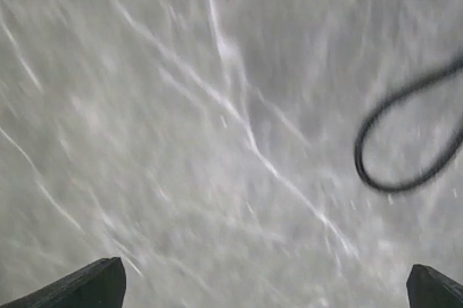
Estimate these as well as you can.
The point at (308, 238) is 0.0 centimeters above the table.
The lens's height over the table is 32.9 centimeters.
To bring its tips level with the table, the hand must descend 19.6 centimeters.
